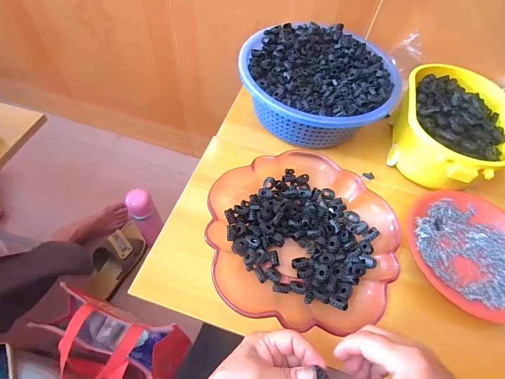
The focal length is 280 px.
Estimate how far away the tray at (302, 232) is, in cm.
38.5
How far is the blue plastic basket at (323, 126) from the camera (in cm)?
51.9
